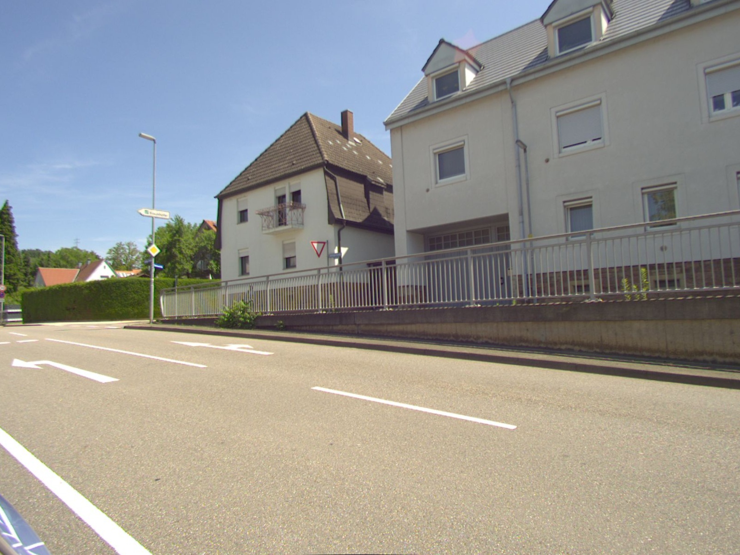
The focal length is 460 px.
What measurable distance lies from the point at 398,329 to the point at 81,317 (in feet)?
96.6

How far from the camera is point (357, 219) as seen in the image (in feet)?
72.6

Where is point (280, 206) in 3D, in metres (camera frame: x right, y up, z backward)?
(-4.73, 3.59, -24.13)

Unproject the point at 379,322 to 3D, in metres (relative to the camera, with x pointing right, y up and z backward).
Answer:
(0.24, -1.10, -11.66)

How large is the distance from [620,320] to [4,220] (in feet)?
223

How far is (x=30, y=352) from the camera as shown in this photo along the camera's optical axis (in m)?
11.7

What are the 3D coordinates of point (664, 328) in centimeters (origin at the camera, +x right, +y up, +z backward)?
(492, -83, -780)

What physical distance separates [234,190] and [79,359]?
662 inches

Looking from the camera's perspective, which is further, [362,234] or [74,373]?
[362,234]

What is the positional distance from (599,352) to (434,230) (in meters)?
11.0

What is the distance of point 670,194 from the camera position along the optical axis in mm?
13538

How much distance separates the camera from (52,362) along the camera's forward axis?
31.5 feet

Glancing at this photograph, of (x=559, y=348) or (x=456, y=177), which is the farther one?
(x=456, y=177)

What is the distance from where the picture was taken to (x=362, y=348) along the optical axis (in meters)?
10.7

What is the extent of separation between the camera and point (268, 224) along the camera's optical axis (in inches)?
937

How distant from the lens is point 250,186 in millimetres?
24223

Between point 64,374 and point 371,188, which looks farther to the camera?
point 371,188

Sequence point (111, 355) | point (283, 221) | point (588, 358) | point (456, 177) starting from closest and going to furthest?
1. point (588, 358)
2. point (111, 355)
3. point (456, 177)
4. point (283, 221)

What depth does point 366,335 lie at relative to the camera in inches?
475

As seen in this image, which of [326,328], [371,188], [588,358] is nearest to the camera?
[588,358]

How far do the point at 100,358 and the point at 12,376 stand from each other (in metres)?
2.09

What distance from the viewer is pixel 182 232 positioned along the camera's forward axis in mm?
37519

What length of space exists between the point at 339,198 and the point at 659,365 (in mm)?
16046
